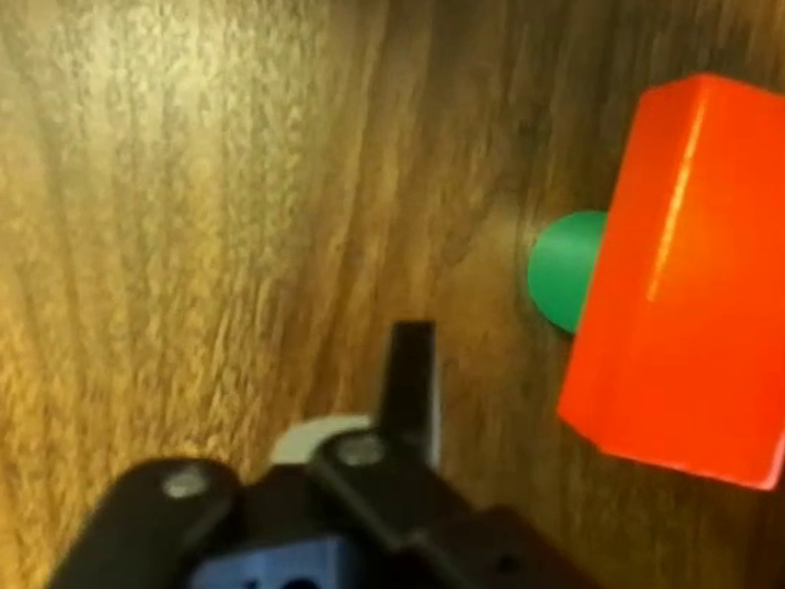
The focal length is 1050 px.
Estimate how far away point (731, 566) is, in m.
0.261
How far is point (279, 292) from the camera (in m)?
0.237
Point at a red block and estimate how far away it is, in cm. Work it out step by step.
Location: (741, 157)
Opposite edges: (661, 465), (763, 90)
Size in pixels = √((763 − 661)² + (465 − 90)²) = 389 px
Physical size ≈ 6.0 cm
Distance = focal length × physical size ÷ size in pixels = 1050 × 6.0 ÷ 389 = 16.2 cm
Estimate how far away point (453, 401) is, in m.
0.245
